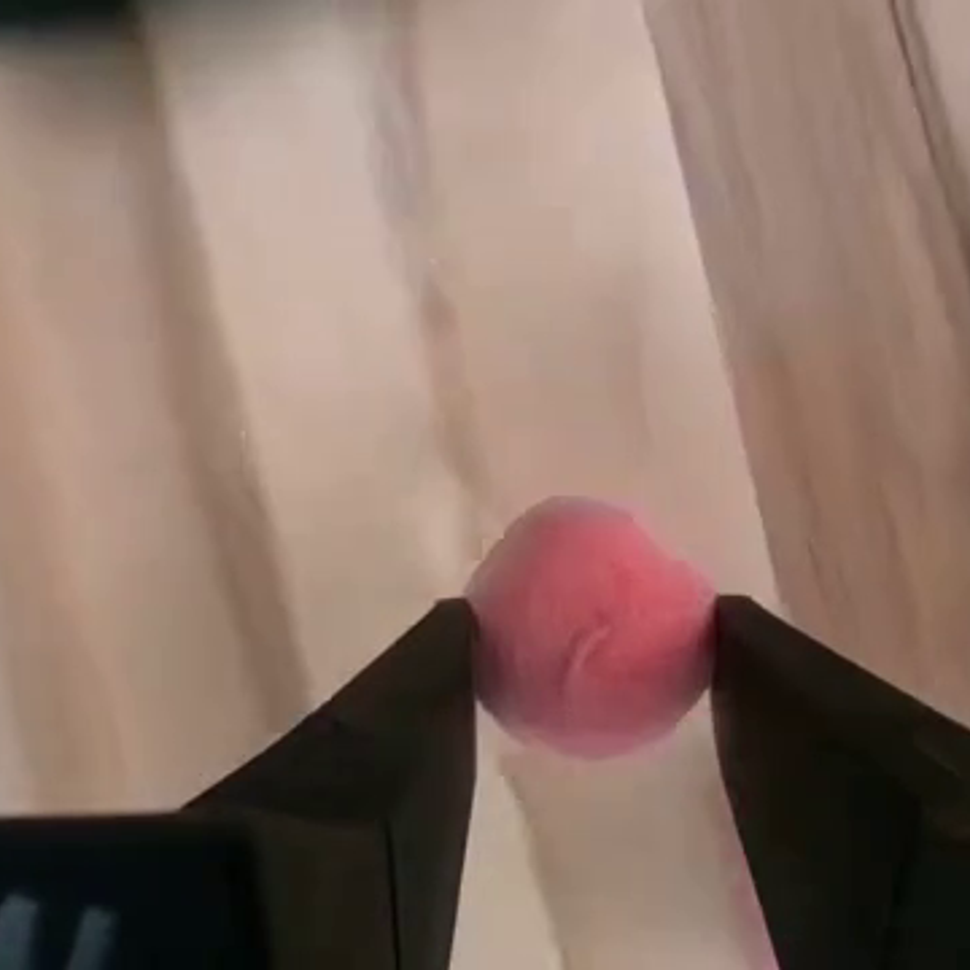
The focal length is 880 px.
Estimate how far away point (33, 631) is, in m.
0.178
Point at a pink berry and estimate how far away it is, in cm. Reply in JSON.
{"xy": [583, 626], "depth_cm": 9.9}
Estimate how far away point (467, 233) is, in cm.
15.3
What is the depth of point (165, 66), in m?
0.161
